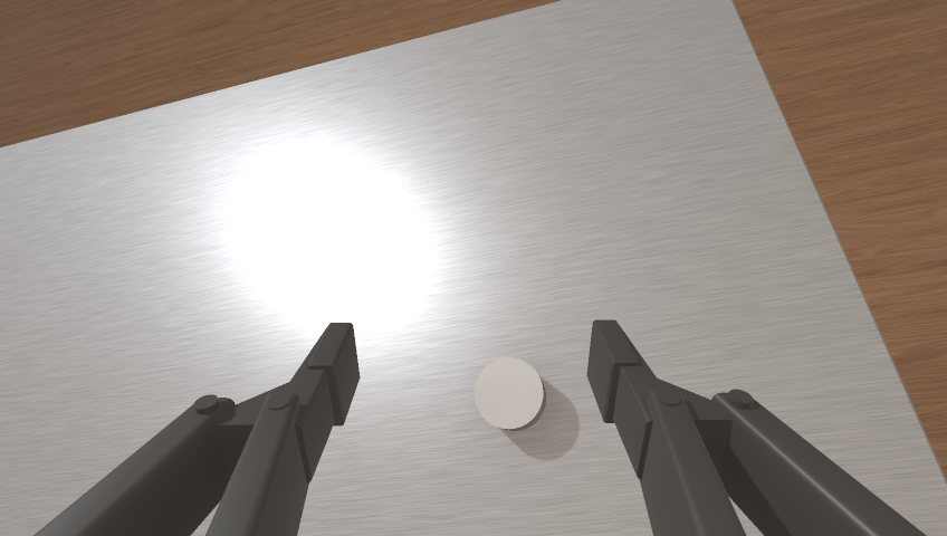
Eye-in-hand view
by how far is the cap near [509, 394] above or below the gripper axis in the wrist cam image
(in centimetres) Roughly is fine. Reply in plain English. In the eye-in-hand camera, the up/down gap between the gripper's aim and the cap near [509, 394] is 8 centimetres down.
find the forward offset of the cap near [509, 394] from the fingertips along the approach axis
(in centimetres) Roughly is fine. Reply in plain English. Projected onto the approach axis, the distance from the fingertips to the cap near [509, 394] comes to 8 centimetres.
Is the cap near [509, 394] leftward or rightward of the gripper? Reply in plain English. The cap near [509, 394] is positioned to the gripper's right.
